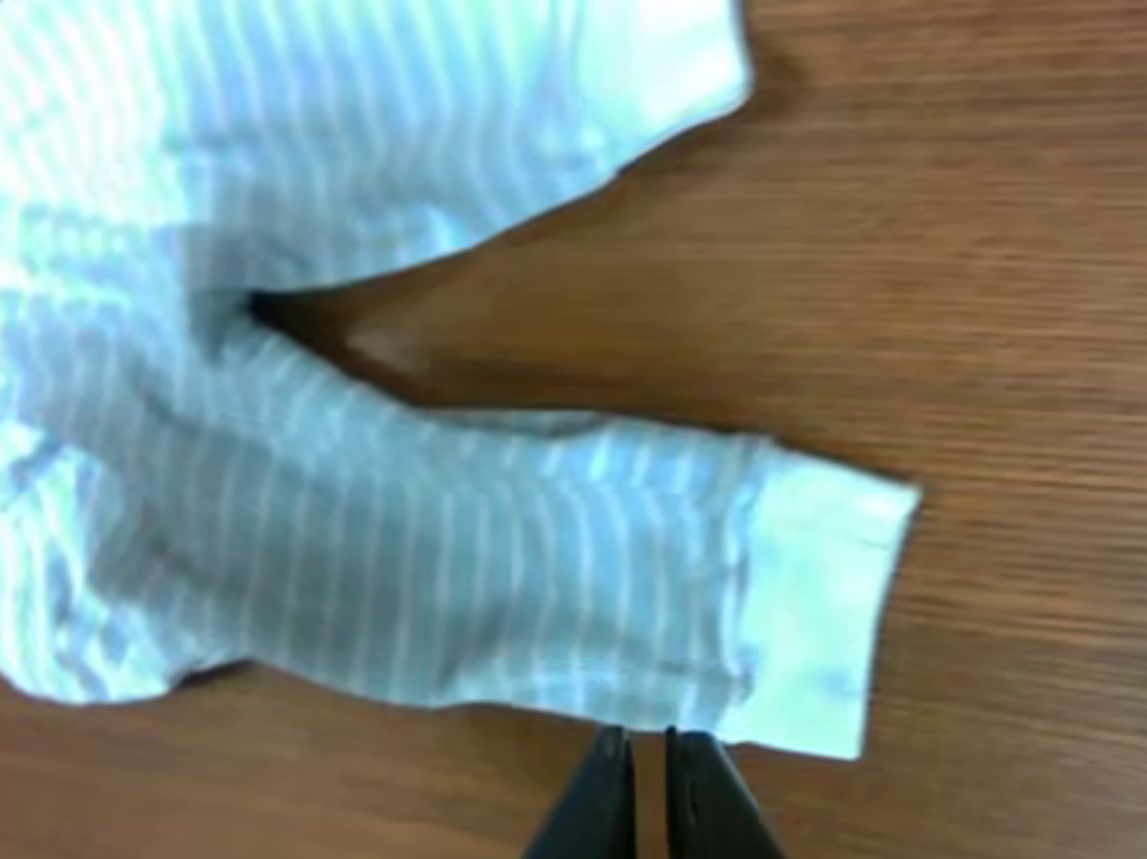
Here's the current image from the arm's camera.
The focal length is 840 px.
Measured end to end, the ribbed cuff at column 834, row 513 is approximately 0.07 meters.
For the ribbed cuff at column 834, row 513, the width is 0.03 meters.
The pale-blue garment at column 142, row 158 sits 0.22 meters from the camera.
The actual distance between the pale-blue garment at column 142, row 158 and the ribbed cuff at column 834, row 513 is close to 0.20 meters.
